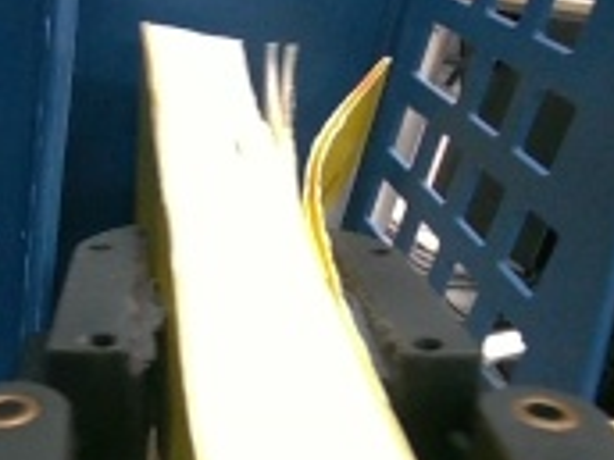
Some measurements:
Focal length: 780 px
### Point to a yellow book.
(265, 415)

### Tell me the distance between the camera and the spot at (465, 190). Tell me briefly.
The spot at (465, 190) lies at roughly 16.1cm from the camera.

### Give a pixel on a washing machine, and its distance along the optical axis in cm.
This photo doesn't show any washing machine.

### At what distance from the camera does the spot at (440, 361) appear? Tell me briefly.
The depth of the spot at (440, 361) is 8.5cm.

